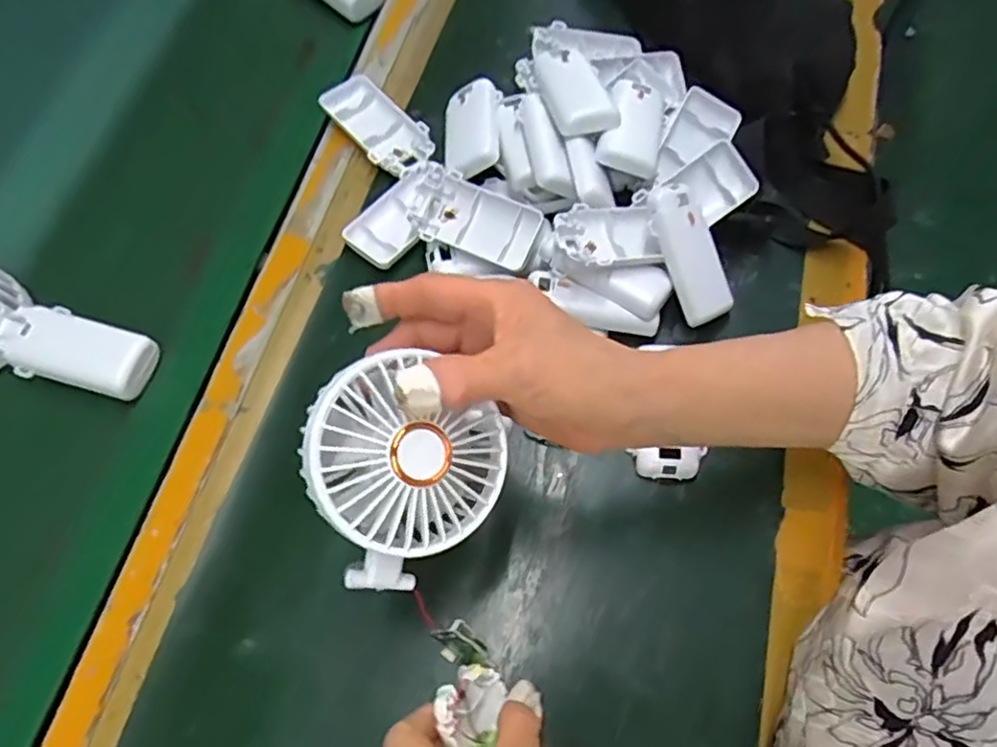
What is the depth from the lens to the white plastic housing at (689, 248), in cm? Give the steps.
Edge pixels: (665, 186), (714, 320)
Physical size across the view ≈ 9.8 cm
Apparent size = sqrt((714 - 665)^2 + (320 - 186)^2) = 143 px
Focal length ≈ 650 px
Distance = focal length * physical size / apparent size = 650 * 9.8 / 143 = 44.5 cm
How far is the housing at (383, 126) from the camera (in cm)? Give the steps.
Edge pixels: (339, 84), (422, 166)
Physical size across the view ≈ 9.1 cm
Apparent size = sqrt((422 - 339)^2 + (166 - 84)^2) = 117 px
Distance = focal length * physical size / apparent size = 650 * 9.1 / 117 = 50.6 cm
